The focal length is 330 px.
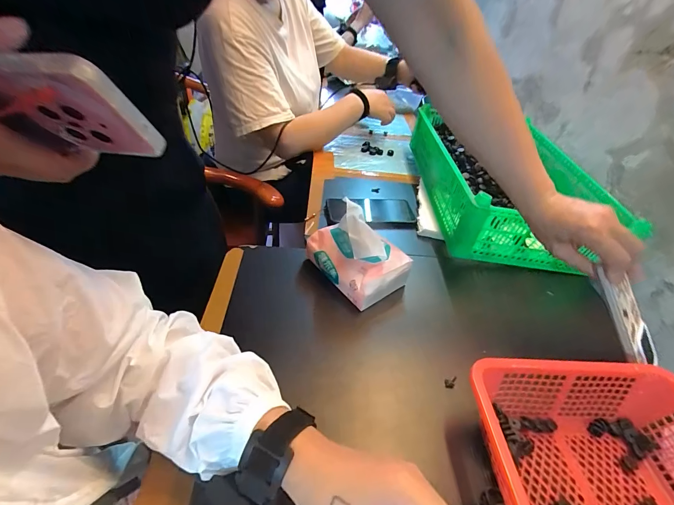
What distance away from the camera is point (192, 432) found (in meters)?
0.267

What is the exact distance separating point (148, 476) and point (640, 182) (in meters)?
0.851

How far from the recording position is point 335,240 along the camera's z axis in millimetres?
492

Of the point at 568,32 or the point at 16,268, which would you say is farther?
the point at 568,32

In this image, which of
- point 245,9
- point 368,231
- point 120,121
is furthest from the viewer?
point 245,9

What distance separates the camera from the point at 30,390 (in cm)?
18.4

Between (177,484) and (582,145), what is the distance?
94.1 cm

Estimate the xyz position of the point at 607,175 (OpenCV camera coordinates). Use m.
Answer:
(0.548, -0.156, 0.672)

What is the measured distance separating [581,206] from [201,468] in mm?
474

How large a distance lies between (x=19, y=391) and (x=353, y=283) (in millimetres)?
335

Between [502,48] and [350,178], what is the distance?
0.825m

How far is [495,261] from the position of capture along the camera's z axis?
0.566 m

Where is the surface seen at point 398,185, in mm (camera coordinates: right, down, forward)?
(136, -149, 739)

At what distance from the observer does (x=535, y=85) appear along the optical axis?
36.81 inches

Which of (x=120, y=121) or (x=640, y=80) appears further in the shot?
(x=640, y=80)

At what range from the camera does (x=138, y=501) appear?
0.897 ft

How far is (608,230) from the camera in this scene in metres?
0.359

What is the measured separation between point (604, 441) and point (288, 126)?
0.756m

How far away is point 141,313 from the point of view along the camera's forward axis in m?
0.297

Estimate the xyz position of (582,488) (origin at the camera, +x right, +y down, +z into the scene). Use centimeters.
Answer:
(23.6, 22.7, 31.9)

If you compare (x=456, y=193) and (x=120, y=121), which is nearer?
(x=120, y=121)

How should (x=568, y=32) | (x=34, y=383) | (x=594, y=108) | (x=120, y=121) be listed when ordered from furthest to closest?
(x=568, y=32) → (x=594, y=108) → (x=120, y=121) → (x=34, y=383)

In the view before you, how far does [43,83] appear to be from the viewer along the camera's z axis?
196mm
